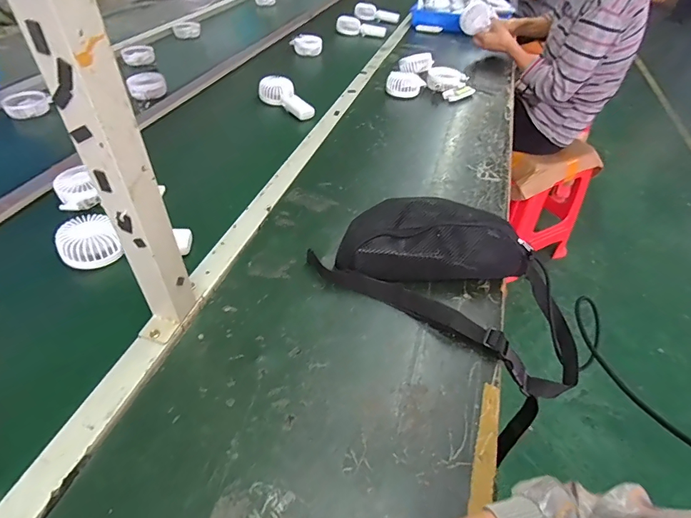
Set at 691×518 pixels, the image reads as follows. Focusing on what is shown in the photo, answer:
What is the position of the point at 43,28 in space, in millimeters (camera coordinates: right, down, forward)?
(-216, -165, 288)

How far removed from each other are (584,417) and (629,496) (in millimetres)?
1019

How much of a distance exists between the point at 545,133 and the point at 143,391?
51.27 inches

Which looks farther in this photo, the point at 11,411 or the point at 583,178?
the point at 583,178

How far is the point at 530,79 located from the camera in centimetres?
119.5

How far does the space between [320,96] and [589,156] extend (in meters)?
0.920

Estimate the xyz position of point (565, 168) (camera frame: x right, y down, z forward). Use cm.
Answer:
(68.9, -28.2, 125.8)

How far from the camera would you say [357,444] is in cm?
42.4

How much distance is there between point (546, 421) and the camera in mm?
1154

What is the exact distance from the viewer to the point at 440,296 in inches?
22.80

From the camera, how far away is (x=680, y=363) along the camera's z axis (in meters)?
1.275

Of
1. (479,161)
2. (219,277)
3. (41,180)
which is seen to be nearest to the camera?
(219,277)

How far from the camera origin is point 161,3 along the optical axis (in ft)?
5.474

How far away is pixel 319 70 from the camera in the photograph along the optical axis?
1.330 metres

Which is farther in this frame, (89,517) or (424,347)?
(424,347)

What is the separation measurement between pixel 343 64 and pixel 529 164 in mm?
729

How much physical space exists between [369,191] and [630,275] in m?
1.426

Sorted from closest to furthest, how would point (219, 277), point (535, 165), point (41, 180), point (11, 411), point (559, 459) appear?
point (11, 411), point (219, 277), point (41, 180), point (559, 459), point (535, 165)

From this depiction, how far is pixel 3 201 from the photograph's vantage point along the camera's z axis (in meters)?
0.678

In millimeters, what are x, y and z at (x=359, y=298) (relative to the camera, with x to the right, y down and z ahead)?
(20, 56, 568)

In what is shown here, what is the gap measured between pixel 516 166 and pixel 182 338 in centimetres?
117.6

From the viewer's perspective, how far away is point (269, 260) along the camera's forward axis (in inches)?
24.19

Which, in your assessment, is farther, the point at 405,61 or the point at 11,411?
the point at 405,61
